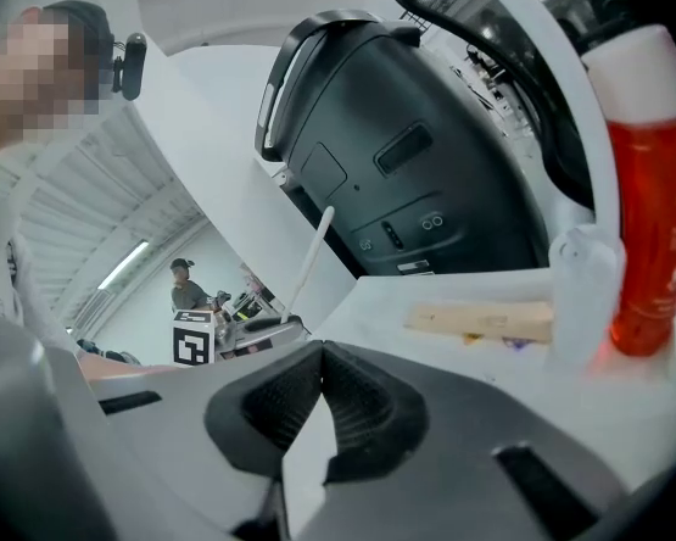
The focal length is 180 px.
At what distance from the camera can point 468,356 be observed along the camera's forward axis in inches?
7.60

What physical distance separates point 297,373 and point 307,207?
0.652m

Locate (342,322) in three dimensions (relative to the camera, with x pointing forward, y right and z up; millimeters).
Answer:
(417, 12, -118)

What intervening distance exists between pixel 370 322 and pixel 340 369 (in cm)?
28.1

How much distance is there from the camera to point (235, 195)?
481mm

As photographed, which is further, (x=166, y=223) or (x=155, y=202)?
(x=166, y=223)

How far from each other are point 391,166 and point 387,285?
24.9 centimetres

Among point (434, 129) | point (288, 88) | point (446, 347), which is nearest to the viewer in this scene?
point (446, 347)

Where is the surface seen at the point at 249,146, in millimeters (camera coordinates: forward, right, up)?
(496, -294, 414)

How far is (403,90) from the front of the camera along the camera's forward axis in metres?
0.228

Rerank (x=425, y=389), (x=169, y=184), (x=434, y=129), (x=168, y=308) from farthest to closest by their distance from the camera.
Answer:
(x=168, y=308)
(x=169, y=184)
(x=434, y=129)
(x=425, y=389)

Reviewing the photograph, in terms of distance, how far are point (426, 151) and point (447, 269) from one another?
27.7 centimetres

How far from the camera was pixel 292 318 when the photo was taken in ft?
0.941

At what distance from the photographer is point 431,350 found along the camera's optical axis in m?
0.233

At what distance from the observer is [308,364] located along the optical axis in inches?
3.51

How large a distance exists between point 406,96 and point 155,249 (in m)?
4.689

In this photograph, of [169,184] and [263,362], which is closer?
[263,362]

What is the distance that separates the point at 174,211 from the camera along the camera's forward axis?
2411 mm

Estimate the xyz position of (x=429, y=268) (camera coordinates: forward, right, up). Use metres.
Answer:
(0.458, 0.237, 0.002)

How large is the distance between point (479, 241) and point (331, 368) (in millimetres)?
396

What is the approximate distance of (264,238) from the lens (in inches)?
20.58

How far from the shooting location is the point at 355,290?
18.97 inches

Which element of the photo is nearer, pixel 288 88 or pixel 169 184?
pixel 288 88
